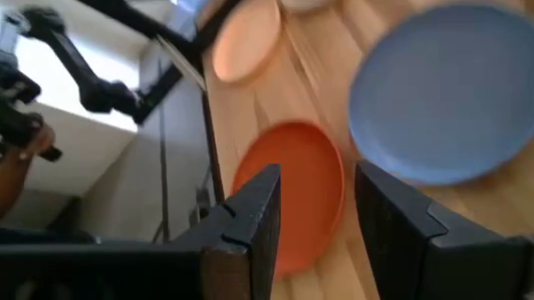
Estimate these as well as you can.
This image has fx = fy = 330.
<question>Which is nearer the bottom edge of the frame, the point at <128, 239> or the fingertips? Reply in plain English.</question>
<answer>The point at <128, 239> is closer to the bottom edge than the fingertips.</answer>
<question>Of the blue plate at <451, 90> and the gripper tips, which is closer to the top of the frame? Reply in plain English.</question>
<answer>The blue plate at <451, 90> is closer to the top edge than the gripper tips.</answer>
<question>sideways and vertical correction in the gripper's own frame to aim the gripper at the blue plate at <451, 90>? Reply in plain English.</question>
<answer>It's 16.1 cm to the right and 3.5 cm down in the gripper's frame.</answer>
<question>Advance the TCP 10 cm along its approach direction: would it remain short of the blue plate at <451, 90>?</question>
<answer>yes</answer>
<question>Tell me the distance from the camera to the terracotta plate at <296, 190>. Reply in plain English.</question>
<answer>That's 43.5 cm.</answer>
